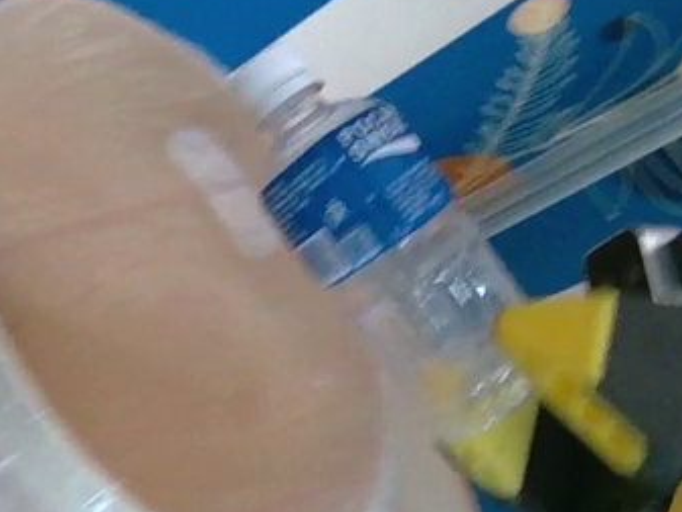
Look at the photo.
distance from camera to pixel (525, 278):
93.1 centimetres
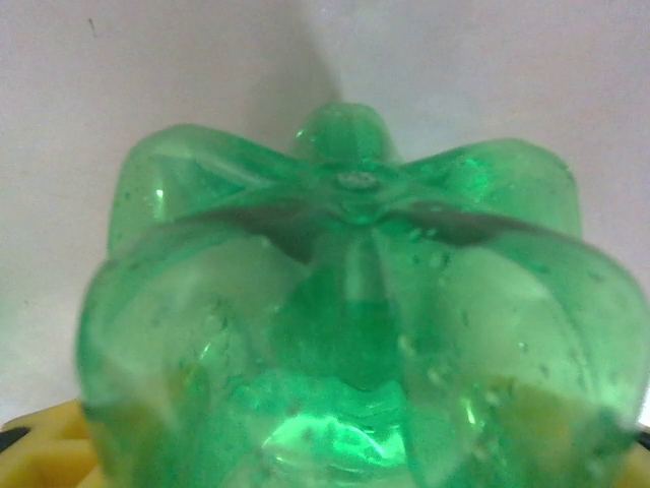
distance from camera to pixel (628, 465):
5.9 centimetres
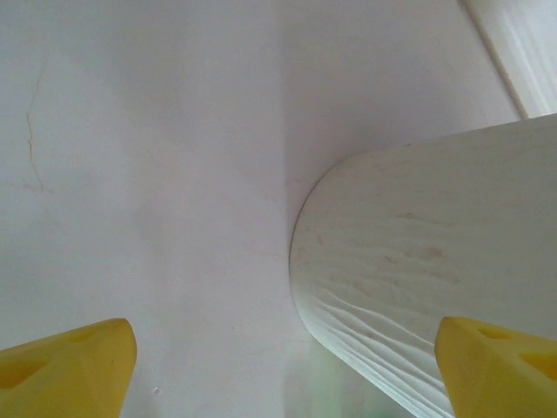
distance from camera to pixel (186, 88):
26.1 centimetres
